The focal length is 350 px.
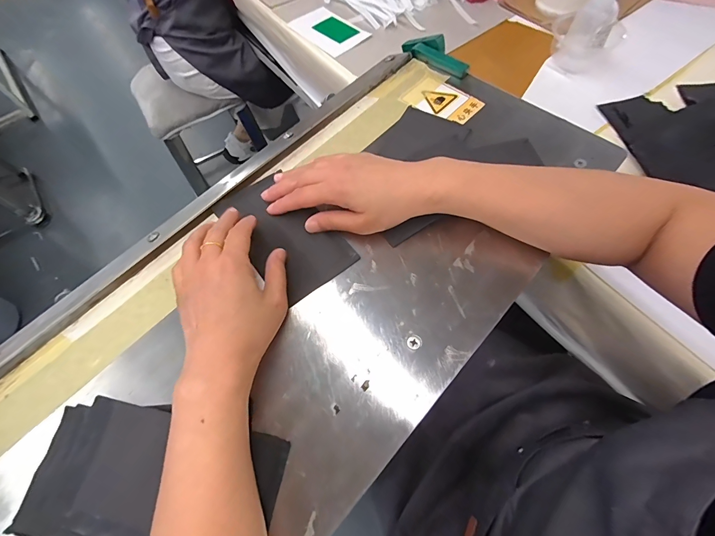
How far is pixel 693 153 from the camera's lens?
463 millimetres

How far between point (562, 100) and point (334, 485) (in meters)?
0.714

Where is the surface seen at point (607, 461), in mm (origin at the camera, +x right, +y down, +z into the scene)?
(173, 134, 240)

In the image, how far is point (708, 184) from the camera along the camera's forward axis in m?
0.446

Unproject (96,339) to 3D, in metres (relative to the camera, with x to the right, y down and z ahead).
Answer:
(-0.231, 0.063, 0.307)

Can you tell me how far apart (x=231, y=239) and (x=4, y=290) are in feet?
5.313

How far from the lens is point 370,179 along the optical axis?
11.86 inches

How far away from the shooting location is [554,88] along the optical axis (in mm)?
637

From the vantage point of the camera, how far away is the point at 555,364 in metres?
0.489

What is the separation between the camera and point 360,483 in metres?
0.255

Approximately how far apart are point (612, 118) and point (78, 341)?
76.8 centimetres

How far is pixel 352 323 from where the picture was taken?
30.4 cm

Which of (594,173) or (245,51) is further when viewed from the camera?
(245,51)

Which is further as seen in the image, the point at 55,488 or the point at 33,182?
the point at 33,182

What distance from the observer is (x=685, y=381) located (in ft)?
1.342

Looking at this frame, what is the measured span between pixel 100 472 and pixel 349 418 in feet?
0.618

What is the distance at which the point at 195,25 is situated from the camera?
87.1cm

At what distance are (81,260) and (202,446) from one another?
6.033 feet

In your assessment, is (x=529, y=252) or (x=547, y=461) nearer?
(x=529, y=252)

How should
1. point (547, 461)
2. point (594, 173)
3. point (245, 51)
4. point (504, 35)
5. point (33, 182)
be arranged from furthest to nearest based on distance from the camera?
point (33, 182) → point (245, 51) → point (504, 35) → point (547, 461) → point (594, 173)

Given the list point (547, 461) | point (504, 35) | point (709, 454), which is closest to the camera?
point (709, 454)

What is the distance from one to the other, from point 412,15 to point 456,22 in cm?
9.3

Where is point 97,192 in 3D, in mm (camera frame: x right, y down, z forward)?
(-1425, -417, 1902)
